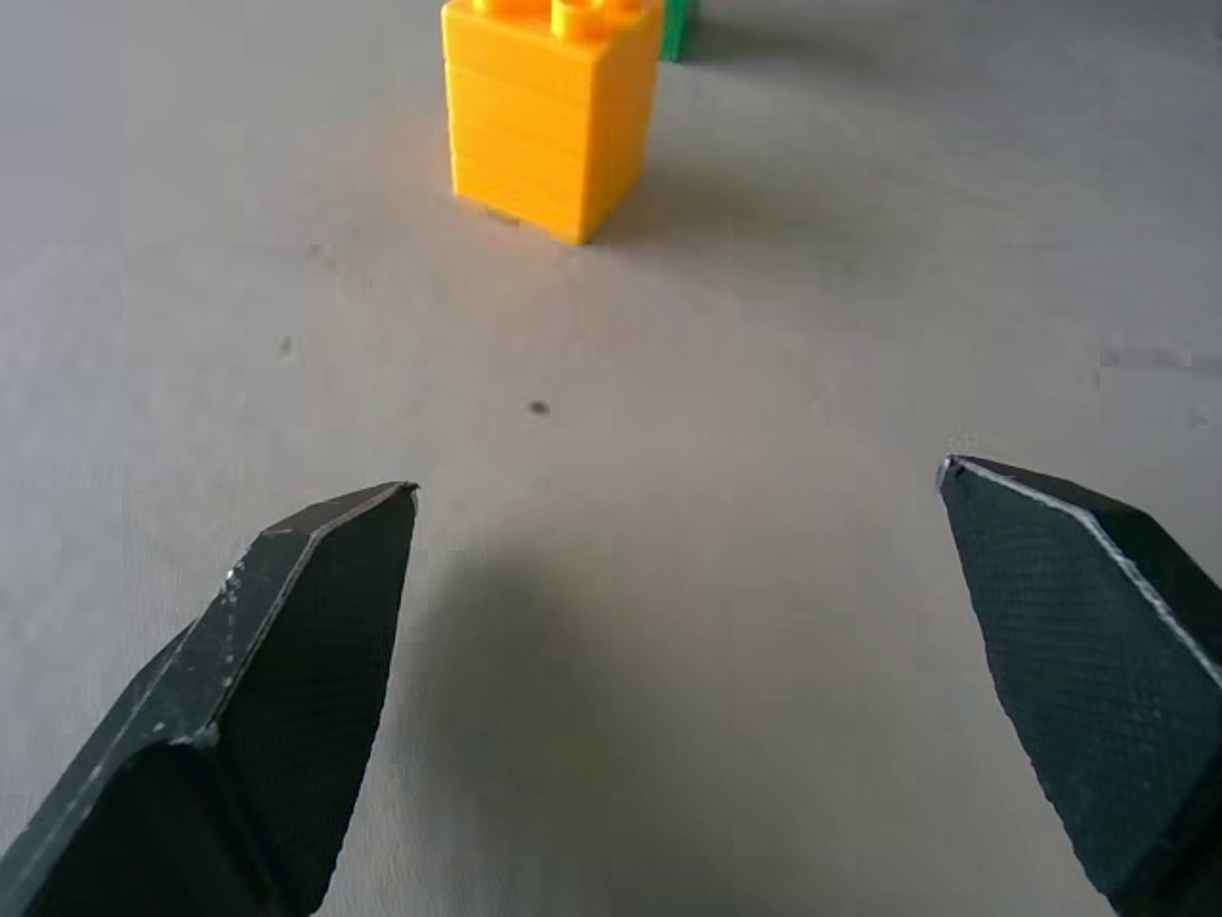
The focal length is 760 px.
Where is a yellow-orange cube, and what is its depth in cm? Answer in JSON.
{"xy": [552, 113], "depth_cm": 14.0}
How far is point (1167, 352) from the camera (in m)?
0.155
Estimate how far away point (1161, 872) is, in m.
0.063
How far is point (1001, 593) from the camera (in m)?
0.086
